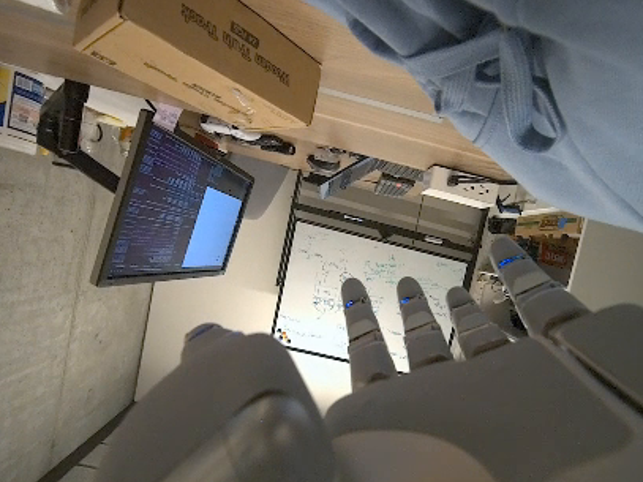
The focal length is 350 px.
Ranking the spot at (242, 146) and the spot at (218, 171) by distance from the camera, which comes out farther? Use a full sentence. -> Of the two, the spot at (242, 146) and the spot at (218, 171), the farther is the spot at (242, 146).
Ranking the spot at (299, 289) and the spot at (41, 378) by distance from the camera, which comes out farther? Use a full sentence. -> Of the two, the spot at (299, 289) and the spot at (41, 378), the farther is the spot at (299, 289).
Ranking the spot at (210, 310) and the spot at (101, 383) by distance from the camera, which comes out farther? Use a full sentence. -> Of the two, the spot at (210, 310) and the spot at (101, 383), the farther is the spot at (210, 310).
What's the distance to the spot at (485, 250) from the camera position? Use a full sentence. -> The spot at (485, 250) has a depth from the camera of 2.22 meters.
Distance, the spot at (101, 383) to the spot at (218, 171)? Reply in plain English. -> Straight-line distance, the spot at (101, 383) to the spot at (218, 171): 1.69 meters.
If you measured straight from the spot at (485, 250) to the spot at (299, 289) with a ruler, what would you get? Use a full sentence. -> The real-world distance between the spot at (485, 250) and the spot at (299, 289) is approximately 1.23 meters.
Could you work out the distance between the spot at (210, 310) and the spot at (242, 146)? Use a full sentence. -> Measured in 3D, the distance from the spot at (210, 310) to the spot at (242, 146) is 1.48 meters.
